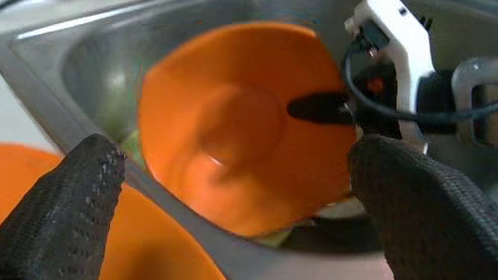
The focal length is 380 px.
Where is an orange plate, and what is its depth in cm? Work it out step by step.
Location: (255, 169)
Opposite edges: (220, 28), (271, 231)
Apparent span = √((271 − 220)² + (231 − 28)²) = 209 px
Actual span ≈ 20.3 cm
Distance = focal length × actual span / apparent span = 380 × 20.3 / 209 = 36.9 cm
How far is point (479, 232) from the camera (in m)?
0.060
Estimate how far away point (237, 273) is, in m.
0.173
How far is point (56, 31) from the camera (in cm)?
38.7
